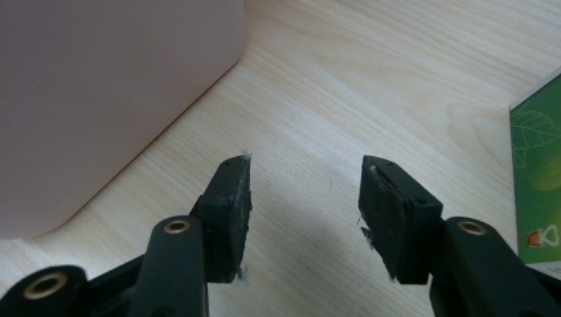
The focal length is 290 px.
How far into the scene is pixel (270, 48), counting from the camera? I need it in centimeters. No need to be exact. 17 centimeters from the camera.
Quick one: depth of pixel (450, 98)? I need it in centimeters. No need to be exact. I'd estimate 16 centimeters.
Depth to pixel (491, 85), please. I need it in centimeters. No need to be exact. That's 16 centimeters.
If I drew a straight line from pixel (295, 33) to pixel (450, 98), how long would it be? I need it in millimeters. 95 millimeters
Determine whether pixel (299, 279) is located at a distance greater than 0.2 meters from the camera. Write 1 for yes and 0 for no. 0
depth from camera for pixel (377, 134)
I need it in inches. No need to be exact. The depth is 6 inches.
